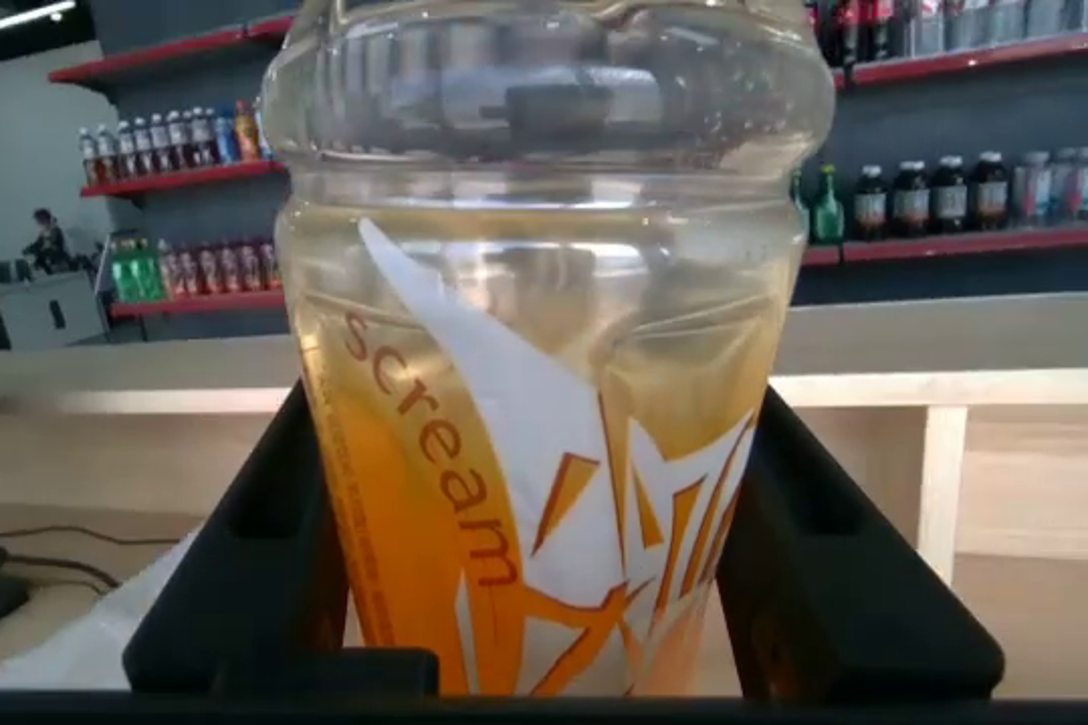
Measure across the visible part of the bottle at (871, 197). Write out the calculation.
True span: about 17.5 cm
Edge pixels: (871, 166), (871, 241)
Span in pixels = 241 - 166 = 75 px
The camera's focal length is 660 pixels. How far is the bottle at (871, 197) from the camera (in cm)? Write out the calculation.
Distance = focal length * true span / span in pixels = 660 * 17.5 / 75 = 154.0 cm
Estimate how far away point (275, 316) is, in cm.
209.3
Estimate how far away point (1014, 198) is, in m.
1.463
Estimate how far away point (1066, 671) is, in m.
0.356
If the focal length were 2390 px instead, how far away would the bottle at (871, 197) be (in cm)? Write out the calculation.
Distance = focal length * true span / span in pixels = 2390 * 17.5 / 75 = 557.7 cm
